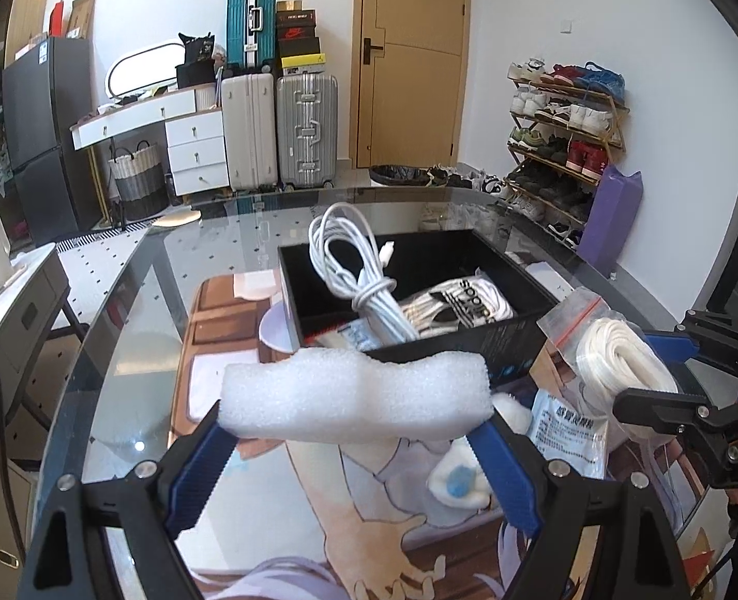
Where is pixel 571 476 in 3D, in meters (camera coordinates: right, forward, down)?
(0.056, 0.064, 0.047)

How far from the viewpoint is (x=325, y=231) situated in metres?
0.224

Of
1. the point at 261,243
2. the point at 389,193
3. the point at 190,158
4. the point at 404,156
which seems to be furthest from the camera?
the point at 404,156

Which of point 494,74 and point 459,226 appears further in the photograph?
point 494,74

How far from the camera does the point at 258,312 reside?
0.280 m

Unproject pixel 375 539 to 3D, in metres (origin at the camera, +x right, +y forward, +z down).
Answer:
(0.005, 0.136, 0.129)

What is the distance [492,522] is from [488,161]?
2.526 m

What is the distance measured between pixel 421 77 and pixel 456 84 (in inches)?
12.79

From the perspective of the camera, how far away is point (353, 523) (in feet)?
0.470

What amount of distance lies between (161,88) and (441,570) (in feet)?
6.892

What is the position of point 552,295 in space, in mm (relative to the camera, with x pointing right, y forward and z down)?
(133, 204, -5)

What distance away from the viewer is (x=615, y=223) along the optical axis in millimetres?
1085

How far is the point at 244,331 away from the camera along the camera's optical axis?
259mm

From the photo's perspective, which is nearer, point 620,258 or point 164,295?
point 164,295

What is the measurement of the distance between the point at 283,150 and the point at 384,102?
970 millimetres

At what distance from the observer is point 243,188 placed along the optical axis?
1.737 metres

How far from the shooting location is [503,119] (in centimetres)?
187.8

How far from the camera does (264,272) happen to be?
33.3 centimetres

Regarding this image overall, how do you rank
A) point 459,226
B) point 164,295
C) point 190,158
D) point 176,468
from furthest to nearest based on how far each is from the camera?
point 190,158, point 459,226, point 164,295, point 176,468

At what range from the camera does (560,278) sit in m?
0.374

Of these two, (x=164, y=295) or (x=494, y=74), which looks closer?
(x=164, y=295)

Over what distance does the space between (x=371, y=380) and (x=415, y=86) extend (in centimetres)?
260.9

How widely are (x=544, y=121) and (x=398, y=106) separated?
1.231m
